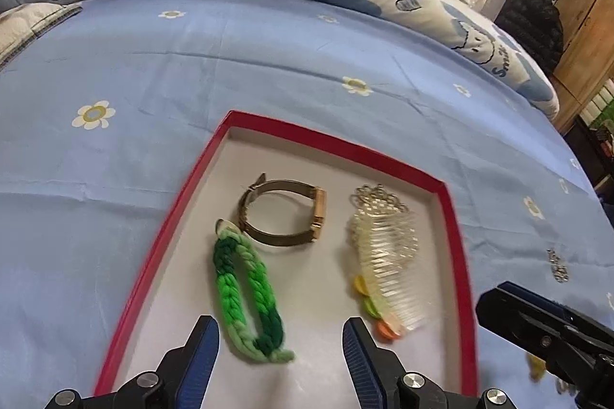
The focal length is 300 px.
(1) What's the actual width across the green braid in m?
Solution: Close to 0.031 m.
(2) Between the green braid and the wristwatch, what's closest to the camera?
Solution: That's the green braid.
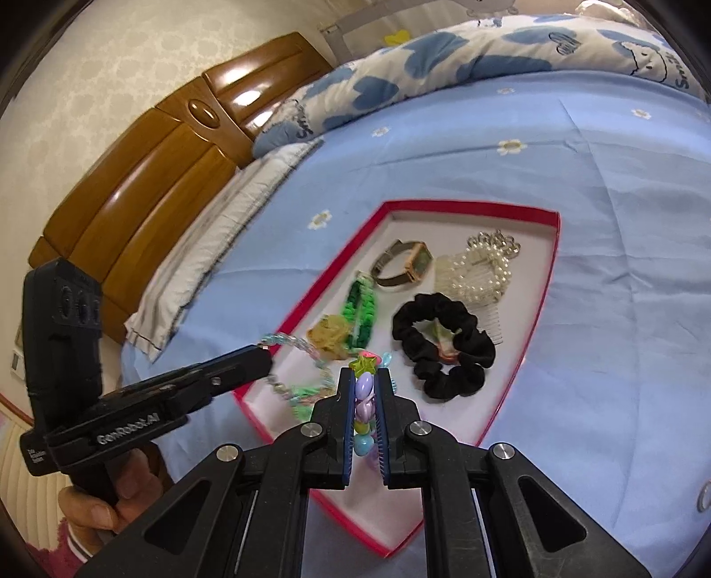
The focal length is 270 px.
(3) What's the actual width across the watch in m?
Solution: Close to 0.058 m.
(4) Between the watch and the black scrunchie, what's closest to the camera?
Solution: That's the black scrunchie.
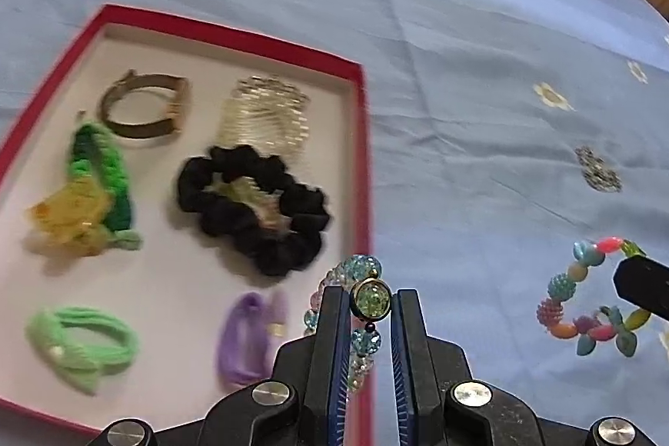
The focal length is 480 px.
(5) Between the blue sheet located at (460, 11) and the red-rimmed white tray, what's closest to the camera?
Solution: That's the red-rimmed white tray.
